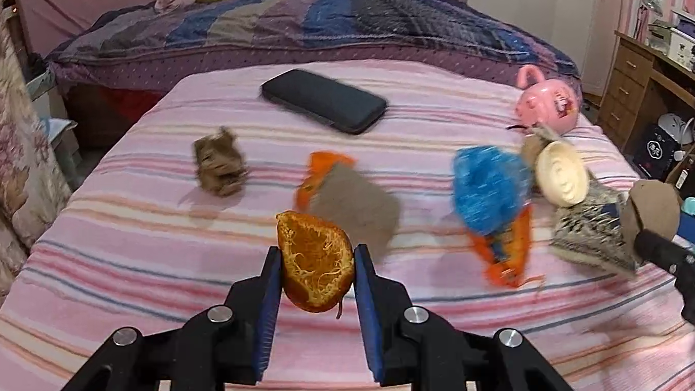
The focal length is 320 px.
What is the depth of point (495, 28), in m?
0.921
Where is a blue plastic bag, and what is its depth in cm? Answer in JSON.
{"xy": [489, 188], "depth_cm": 18.6}
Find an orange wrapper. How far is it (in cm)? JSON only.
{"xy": [512, 253], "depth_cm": 19.0}
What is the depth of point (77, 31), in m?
1.106
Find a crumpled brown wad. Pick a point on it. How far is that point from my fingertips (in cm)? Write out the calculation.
Where the fingertips would meet: pixel (316, 261), depth ≈ 13.1 cm
Crumpled brown wad: pixel (220, 168), depth ≈ 23.0 cm
Forward = object depth − fingertip depth = 23.0 − 13.1 = 9.9 cm
Right of the fingertips ≈ -7.2 cm
Down from the fingertips ≈ -4.3 cm
Straight-line distance = √(forward² + right² + down²) = √(9.9² + (-7.2)² + (-4.3)²) = 13.0 cm
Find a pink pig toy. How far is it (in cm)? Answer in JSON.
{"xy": [547, 106], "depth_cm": 30.8}
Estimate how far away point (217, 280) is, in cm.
18.8
